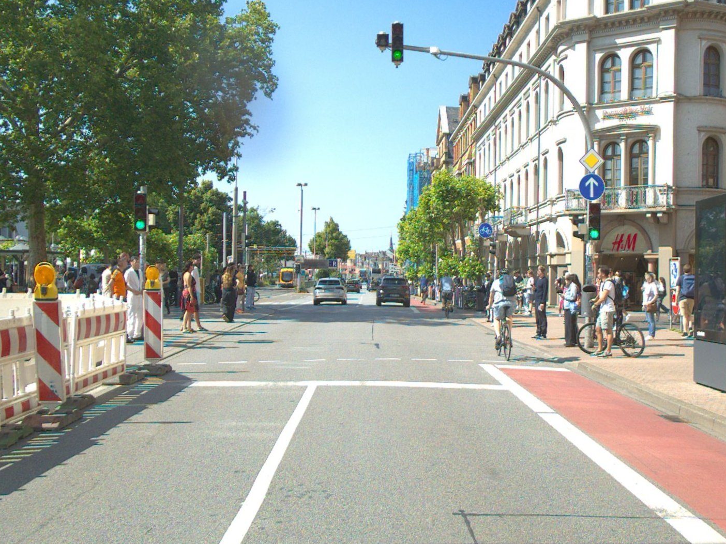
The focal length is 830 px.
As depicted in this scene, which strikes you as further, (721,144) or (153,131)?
(721,144)

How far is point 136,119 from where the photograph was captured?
31.7 m

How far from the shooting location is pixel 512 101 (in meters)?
54.0

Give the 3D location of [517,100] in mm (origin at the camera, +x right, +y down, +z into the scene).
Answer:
(9756, -10262, 52263)

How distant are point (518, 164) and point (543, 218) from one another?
28.5 ft

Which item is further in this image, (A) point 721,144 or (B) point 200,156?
(A) point 721,144

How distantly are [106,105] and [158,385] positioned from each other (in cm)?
2210

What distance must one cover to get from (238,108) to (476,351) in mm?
19636

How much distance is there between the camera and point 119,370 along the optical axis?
1182 centimetres

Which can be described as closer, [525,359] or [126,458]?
[126,458]

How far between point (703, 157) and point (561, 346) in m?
22.0

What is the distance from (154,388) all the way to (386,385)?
3.15 meters

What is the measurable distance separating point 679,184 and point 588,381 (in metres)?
26.7

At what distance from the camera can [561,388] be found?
11.9 metres

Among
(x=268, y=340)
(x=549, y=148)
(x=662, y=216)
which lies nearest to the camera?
(x=268, y=340)

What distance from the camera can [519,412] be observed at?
9664mm

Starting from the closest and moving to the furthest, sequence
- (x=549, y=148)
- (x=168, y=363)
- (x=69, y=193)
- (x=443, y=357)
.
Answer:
(x=168, y=363) < (x=443, y=357) < (x=69, y=193) < (x=549, y=148)

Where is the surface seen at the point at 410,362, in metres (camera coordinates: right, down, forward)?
(0.83, 1.50, 14.42)

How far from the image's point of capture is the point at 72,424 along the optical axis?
28.9 ft

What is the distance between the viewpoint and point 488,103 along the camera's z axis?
2550 inches

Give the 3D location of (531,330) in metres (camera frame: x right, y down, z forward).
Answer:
(5.01, 1.65, 24.56)

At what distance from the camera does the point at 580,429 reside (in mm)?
8582

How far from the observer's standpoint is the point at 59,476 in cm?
660
